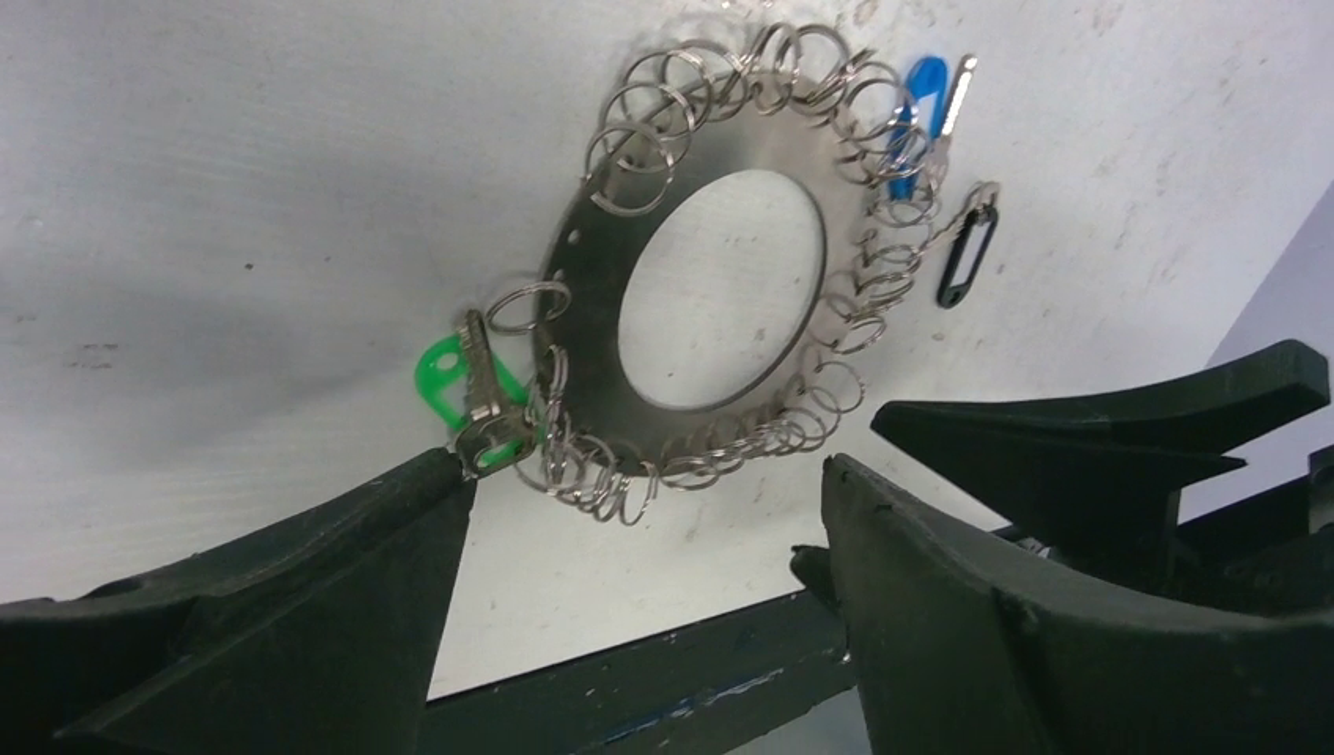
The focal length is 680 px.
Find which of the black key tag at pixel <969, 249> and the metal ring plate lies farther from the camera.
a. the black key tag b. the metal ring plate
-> a. the black key tag
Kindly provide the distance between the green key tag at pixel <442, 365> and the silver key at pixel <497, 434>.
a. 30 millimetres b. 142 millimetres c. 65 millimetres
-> a. 30 millimetres
